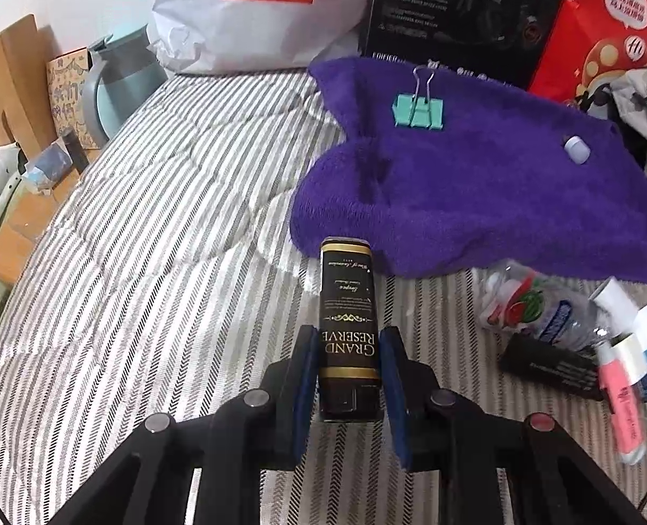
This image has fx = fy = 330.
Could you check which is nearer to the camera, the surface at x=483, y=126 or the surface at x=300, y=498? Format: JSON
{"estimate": "surface at x=300, y=498"}
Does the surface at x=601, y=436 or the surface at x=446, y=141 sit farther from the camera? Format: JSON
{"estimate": "surface at x=446, y=141"}
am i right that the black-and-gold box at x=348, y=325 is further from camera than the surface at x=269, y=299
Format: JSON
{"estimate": false}
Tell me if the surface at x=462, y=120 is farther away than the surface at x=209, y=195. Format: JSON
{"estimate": true}
